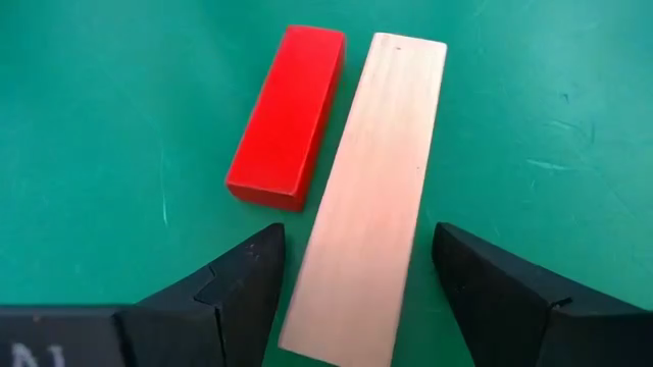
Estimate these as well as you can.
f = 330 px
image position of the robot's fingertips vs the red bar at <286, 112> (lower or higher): lower
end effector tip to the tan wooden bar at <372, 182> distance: 1 in
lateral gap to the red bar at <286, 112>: 1 in left
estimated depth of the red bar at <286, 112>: 4 in
